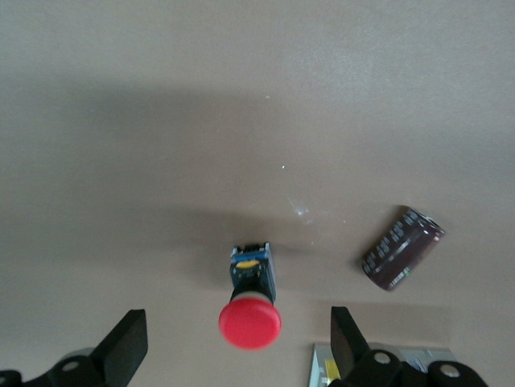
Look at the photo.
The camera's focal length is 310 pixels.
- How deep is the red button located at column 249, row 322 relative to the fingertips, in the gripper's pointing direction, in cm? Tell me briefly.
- The red button located at column 249, row 322 is 2.3cm ahead.
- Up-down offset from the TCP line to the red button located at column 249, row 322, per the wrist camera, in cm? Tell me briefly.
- 1.6cm down relative to the gripper axis.
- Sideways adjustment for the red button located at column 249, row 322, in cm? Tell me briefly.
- Maybe 0.4cm to the right.
